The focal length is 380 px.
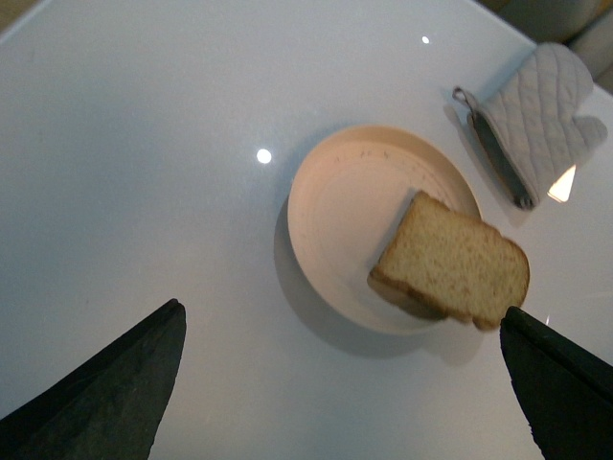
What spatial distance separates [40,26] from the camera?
0.382m

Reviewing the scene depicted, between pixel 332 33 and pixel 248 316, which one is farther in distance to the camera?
pixel 332 33

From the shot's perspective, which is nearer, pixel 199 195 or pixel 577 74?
pixel 199 195

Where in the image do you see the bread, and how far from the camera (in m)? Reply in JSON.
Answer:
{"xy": [453, 262], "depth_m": 0.369}

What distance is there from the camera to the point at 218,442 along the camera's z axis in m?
0.309

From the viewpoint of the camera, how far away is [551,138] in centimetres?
48.3

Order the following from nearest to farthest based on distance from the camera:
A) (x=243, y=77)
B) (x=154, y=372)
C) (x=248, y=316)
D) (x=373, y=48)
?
(x=154, y=372), (x=248, y=316), (x=243, y=77), (x=373, y=48)

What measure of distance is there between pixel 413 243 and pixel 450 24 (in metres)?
0.367

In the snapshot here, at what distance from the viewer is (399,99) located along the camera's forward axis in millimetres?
473

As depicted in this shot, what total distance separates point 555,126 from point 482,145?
0.110 m

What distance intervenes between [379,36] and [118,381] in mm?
532

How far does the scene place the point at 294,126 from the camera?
0.419 meters

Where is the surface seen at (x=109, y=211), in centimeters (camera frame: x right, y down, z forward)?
(-17.7, -2.1, 34.2)

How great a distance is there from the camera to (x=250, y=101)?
0.416 m

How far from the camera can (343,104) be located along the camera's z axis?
447 millimetres

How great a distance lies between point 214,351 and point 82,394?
0.898 feet

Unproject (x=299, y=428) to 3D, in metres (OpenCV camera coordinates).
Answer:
(-0.006, 0.167, 0.327)

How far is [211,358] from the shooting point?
0.325 meters
